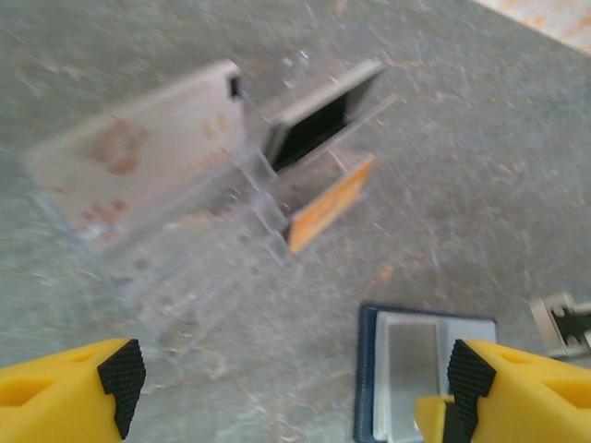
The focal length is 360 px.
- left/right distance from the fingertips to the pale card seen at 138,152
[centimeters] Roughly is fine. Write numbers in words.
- Six centimetres to the left.
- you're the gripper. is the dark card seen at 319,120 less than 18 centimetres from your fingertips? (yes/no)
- Yes.
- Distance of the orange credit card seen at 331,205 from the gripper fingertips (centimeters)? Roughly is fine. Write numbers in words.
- Eighteen centimetres.
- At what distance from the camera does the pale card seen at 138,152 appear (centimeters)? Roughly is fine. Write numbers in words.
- Fifteen centimetres.
